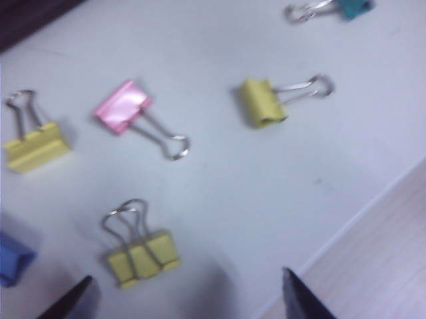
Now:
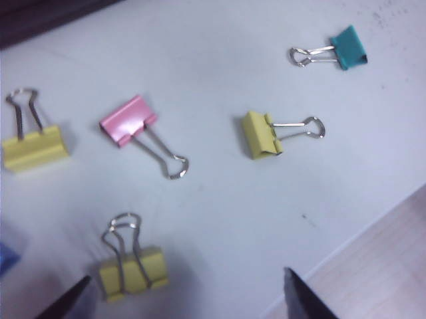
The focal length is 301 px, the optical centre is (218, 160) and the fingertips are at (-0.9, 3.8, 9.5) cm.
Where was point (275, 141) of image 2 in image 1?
[279, 106]
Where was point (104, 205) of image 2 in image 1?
[108, 194]
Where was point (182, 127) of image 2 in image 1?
[179, 106]
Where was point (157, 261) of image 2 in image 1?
[165, 243]
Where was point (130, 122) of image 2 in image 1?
[125, 108]
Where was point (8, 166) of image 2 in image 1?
[12, 167]
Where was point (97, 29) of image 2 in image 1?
[85, 21]
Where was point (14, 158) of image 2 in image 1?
[17, 158]
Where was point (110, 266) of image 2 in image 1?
[118, 254]
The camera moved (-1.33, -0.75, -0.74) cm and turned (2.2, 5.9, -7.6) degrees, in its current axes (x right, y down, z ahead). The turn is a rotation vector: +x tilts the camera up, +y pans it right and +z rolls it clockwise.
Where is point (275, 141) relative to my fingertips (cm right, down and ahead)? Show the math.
Same point in image 1: (279, 106)
Lens distortion: small
Corrected for the turn = (279, 106) rotated by (-2.2, -5.9, 7.6) degrees = (253, 125)
Shift in x = 253 - 275 = -22 px
Pixels from centre = 253 - 218 = 35 px
Depth = (focal length · move right - pixels from centre · move ahead) / shift = (301 · (-1.33) - 35 · (-0.74)) / (-22) = (-400.33 - (-25.9)) / (-22) = -374.43 / (-22) = 17.0 cm
Right of the camera = (x - centre x) · depth / focal length = (275 - 218) · 17.0 / 301 = 3.2 cm
Down from the camera = (y - centre y) · depth / focal length = (141 - 160) · 17.0 / 301 = -1.1 cm
From the fingertips = (right, down, depth) - fingertips = (3.2, -1.1, 17.0) - (-0.9, 3.8, 9.5) = (4.1, -4.9, 7.5) cm
Between the fingers? no
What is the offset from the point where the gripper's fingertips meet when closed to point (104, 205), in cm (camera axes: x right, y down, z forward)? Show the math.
Same point in image 1: (108, 194)
Lens distortion: small
Corrected for the turn = (108, 194) rotated by (-2.2, -5.9, 7.6) degrees = (66, 190)
Shift in x = 66 - 104 = -38 px
Pixels from centre = 66 - 218 = -152 px
Depth = (focal length · move right - pixels from centre · move ahead) / shift = (301 · (-1.33) - (-152) · (-0.74)) / (-38) = (-400.33 - 112.48) / (-38) = -512.81 / (-38) = 13.5 cm
Right of the camera = (x - centre x) · depth / focal length = (104 - 218) · 13.5 / 301 = -5.1 cm
Down from the camera = (y - centre y) · depth / focal length = (205 - 160) · 13.5 / 301 = 2.0 cm
From the fingertips = (right, down, depth) - fingertips = (-5.1, 2.0, 13.5) - (-0.9, 3.8, 9.5) = (-4.2, -1.8, 4.0) cm
Between the fingers? no
